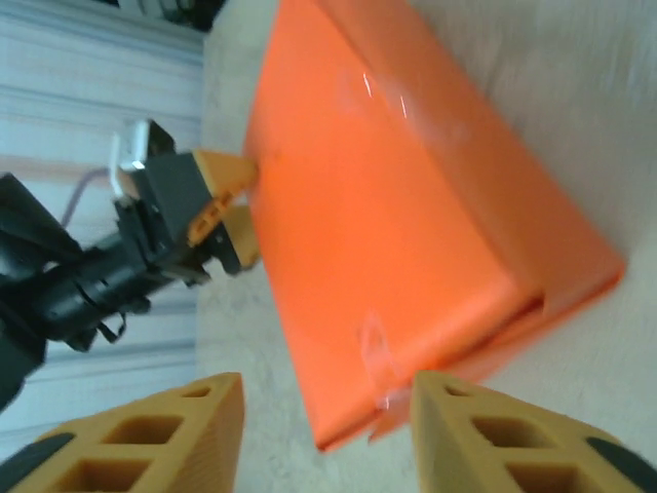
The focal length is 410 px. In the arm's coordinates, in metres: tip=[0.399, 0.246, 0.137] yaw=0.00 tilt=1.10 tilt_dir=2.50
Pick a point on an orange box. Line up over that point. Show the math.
Orange box: pixel (423, 247)
Spot straight below the gripper: (597, 344)
Error right in the picture ~ -0.019 m
Error up in the picture ~ 0.037 m
Picture right, in the arm's axes = (cos(yaw), sin(yaw)) = (cos(0.00), sin(0.00)) = (1.000, 0.000)
Picture up, in the arm's axes = (-sin(yaw), cos(yaw)) = (0.000, 1.000)
Move = error right * picture right + error up * picture up = -0.019 * (1.000, 0.000) + 0.037 * (0.000, 1.000) = (-0.019, 0.037) m
Target = tip + move = (0.399, 0.246) + (-0.019, 0.037) = (0.380, 0.283) m
Distance to move = sqrt((-0.019)**2 + 0.037**2) = 0.042 m
Lined up already (within 0.02 m)? 0.042 >= 0.02, so no
